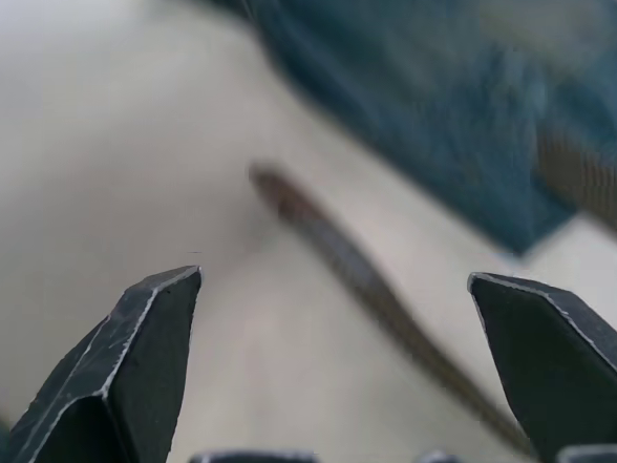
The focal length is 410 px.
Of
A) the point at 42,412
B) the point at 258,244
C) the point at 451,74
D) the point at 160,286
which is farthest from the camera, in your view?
the point at 451,74

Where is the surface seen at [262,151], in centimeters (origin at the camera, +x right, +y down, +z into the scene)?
(-2.4, -4.2, 21.7)

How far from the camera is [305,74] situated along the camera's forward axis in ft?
0.778

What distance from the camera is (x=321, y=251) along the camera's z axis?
7.68 inches

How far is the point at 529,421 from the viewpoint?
0.079 m

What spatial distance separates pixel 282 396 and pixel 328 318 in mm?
38

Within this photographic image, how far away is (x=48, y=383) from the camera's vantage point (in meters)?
0.059

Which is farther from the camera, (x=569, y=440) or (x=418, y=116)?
(x=418, y=116)

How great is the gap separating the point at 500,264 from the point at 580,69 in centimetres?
18.7

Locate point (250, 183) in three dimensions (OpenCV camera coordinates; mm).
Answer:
(-29, -24, 206)

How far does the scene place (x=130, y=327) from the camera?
0.218ft

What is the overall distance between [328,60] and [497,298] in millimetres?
192

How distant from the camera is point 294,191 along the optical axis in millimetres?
208

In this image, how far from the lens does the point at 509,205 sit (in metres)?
0.218

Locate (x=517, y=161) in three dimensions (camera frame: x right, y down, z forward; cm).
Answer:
(12.1, -4.0, 23.5)

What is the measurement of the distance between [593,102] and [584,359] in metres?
0.283

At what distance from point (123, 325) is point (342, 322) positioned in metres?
0.125

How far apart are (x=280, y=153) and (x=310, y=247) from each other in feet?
0.183

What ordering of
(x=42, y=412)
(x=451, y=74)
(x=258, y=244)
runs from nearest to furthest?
1. (x=42, y=412)
2. (x=258, y=244)
3. (x=451, y=74)

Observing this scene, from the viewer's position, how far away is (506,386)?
0.288 ft

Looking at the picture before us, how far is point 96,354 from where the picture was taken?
6.2 centimetres

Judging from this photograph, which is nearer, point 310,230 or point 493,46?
point 310,230

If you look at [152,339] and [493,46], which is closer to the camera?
[152,339]
